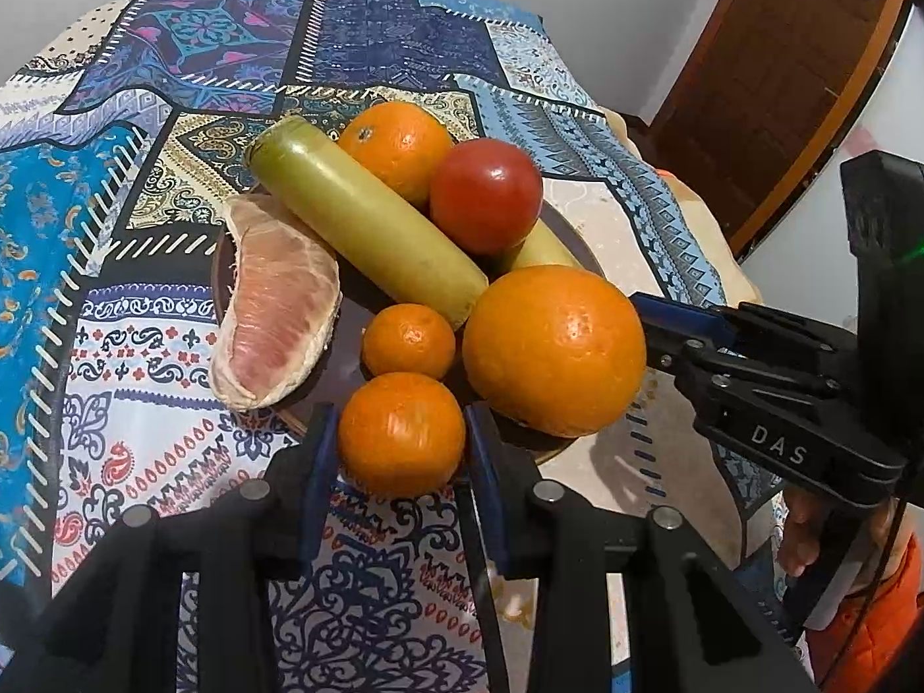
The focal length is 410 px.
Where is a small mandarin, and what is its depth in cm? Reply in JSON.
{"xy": [402, 433], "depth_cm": 10.3}
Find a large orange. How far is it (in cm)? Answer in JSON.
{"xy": [553, 351], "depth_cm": 11.0}
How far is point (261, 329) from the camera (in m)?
0.124
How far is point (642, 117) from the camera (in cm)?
177.1
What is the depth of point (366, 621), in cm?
10.8
